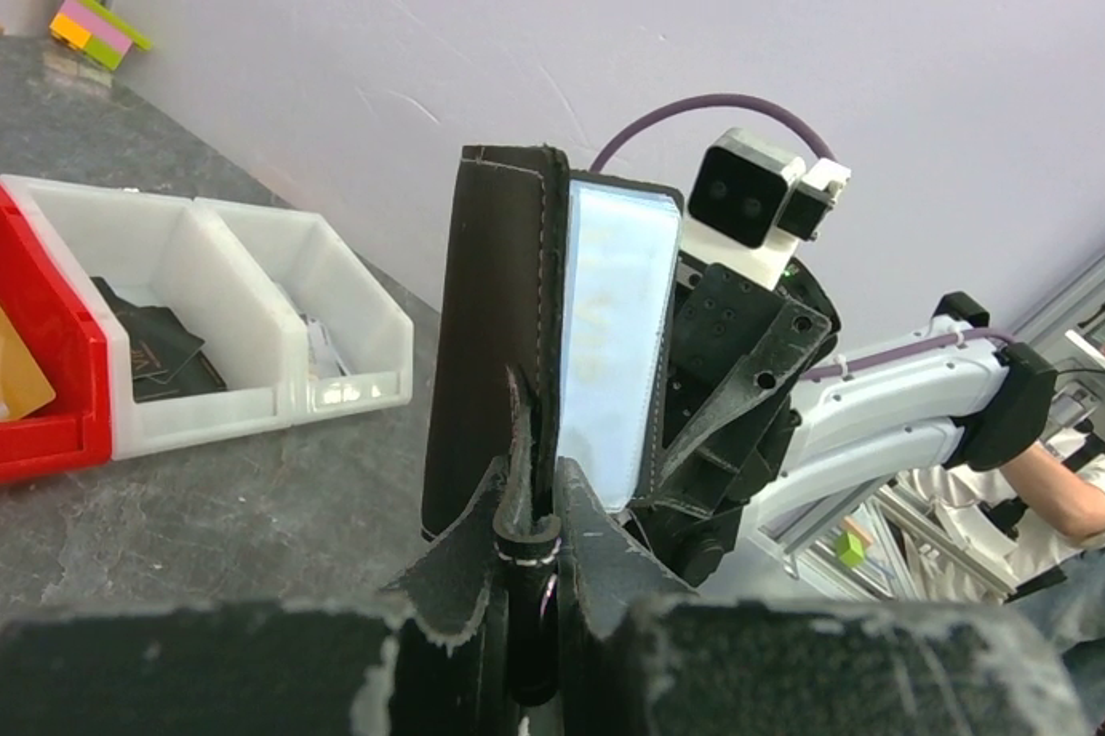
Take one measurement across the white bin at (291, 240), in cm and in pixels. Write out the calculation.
Actual span: about 18.5 cm
Opposite edges: (279, 209), (374, 409)
Span in the image = sqrt((374 - 279)^2 + (409 - 209)^2) = 221 px
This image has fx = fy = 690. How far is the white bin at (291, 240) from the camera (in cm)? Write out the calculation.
Distance from the camera = focal length * actual span / span in the image = 690 * 18.5 / 221 = 57.8 cm
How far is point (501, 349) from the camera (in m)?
0.126
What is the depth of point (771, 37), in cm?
66.0
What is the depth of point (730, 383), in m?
0.277
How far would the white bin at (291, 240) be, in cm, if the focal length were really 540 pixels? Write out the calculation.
Distance from the camera = focal length * actual span / span in the image = 540 * 18.5 / 221 = 45.2 cm
